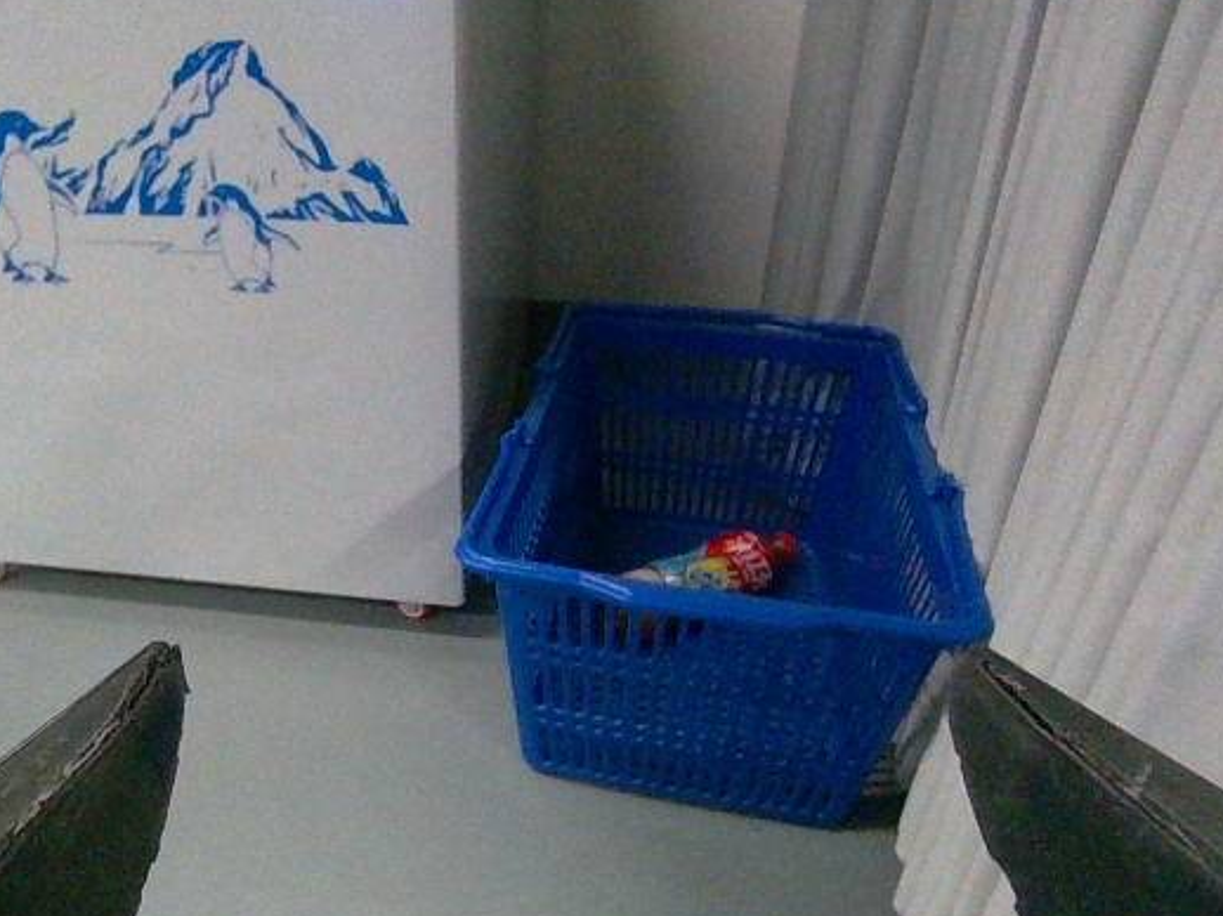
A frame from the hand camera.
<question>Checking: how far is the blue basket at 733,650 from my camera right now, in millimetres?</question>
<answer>The camera is separated from the blue basket at 733,650 by 647 mm.</answer>
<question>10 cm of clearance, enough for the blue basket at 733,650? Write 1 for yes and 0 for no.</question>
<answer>0</answer>
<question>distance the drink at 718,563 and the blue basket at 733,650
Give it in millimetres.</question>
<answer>The distance separating the drink at 718,563 and the blue basket at 733,650 is roughly 235 mm.</answer>
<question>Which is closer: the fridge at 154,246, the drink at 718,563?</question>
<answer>Of the fridge at 154,246 and the drink at 718,563, the camera is closer to the fridge.</answer>
